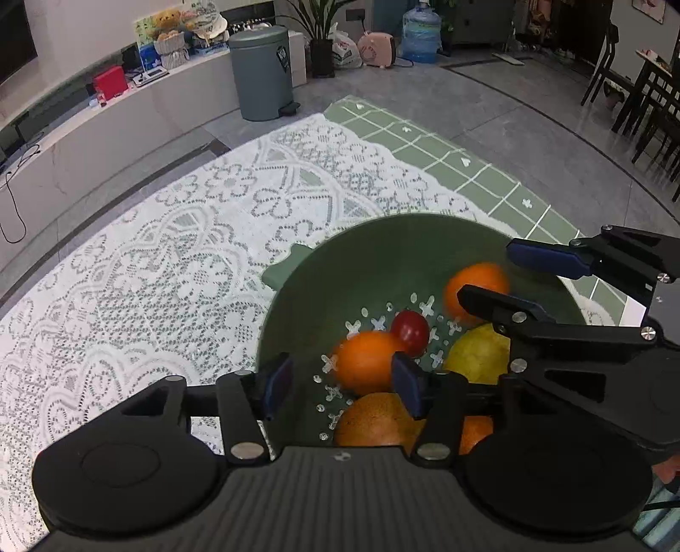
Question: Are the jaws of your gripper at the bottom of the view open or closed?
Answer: The jaws of my gripper are open, with a gap between them.

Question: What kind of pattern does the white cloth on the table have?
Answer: The white cloth has a lacy pattern with flowers and scalloped shapes.

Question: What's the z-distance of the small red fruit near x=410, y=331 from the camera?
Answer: 0.215 meters

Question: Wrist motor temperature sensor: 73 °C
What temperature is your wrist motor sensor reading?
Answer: My wrist motor temperature sensor reads 73 °C.

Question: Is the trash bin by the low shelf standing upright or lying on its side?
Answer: The trash bin is standing upright.

